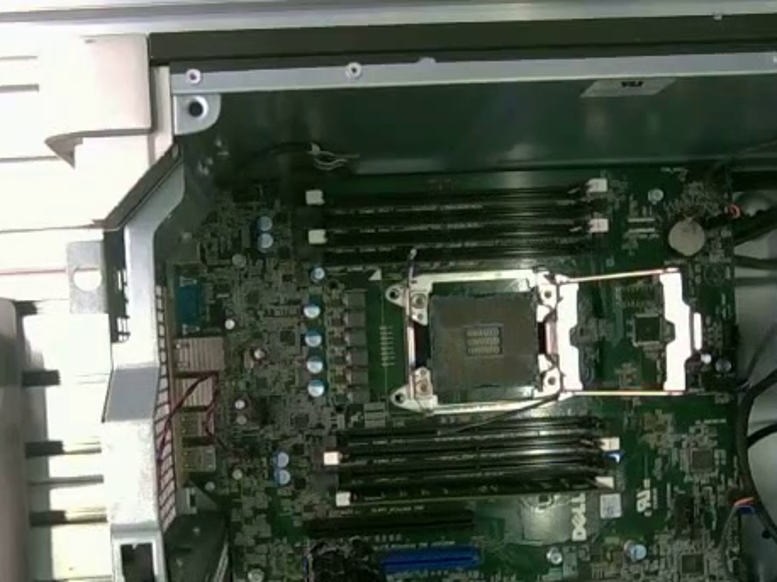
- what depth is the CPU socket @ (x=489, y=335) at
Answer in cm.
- I'd say 35.9 centimeters.
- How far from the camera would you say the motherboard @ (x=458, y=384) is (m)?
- Roughly 0.360 meters from the viewpoint.
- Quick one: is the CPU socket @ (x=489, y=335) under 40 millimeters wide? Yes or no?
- no
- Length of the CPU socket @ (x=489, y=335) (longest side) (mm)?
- Approximately 139 millimeters.
